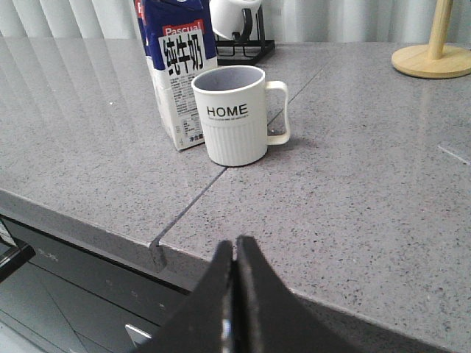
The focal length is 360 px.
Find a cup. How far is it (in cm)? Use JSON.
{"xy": [229, 92], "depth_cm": 36.5}
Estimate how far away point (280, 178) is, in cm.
39.7
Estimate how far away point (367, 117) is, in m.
0.483
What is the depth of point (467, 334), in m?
0.232
